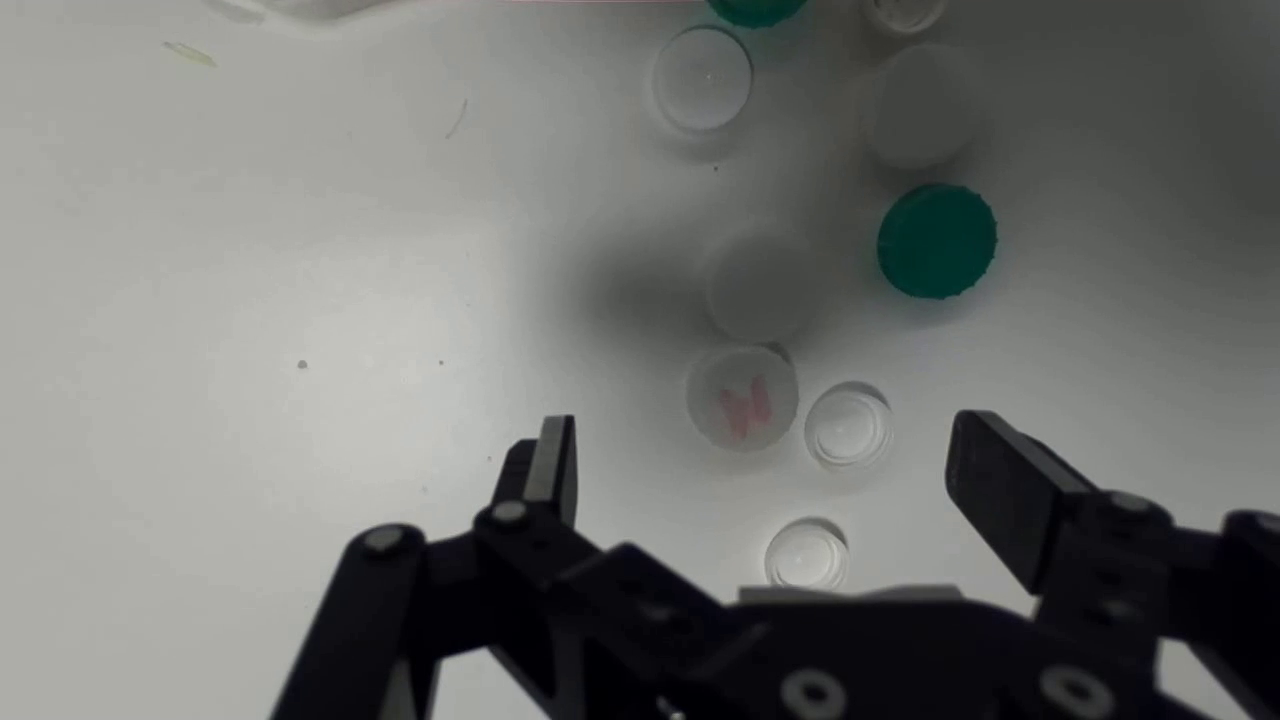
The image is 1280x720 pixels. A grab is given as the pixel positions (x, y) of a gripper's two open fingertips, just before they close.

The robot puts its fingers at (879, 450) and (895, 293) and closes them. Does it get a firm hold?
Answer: No

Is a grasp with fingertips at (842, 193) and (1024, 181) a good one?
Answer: No

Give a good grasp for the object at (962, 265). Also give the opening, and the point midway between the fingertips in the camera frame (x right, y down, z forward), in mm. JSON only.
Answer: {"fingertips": [[919, 323], [947, 153]], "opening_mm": 60, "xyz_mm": [108, -42, 244]}

